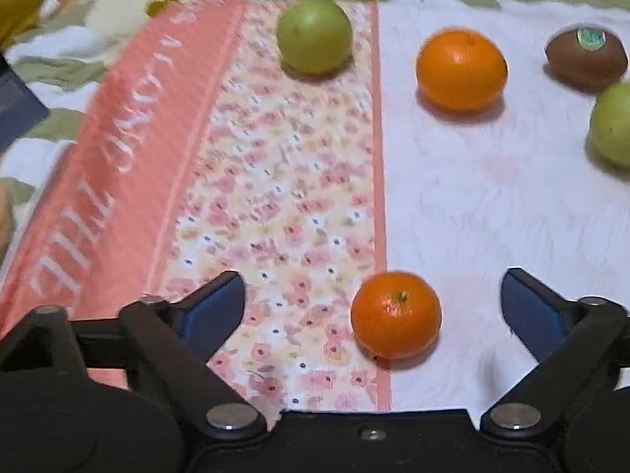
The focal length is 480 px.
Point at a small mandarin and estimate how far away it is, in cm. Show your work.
Position in the image: (394, 313)
Edge pixels: (350, 323), (441, 309)
Apparent span = sqrt((441 - 350)^2 + (323 - 309)^2) = 92 px
Real span: about 3.7 cm
Depth = focal length * real span / apparent span = 480 * 3.7 / 92 = 19.3 cm
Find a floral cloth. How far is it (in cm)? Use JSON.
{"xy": [271, 171], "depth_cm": 26.4}
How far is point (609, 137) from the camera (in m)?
0.256
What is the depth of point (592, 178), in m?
0.269
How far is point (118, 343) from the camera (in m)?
0.086
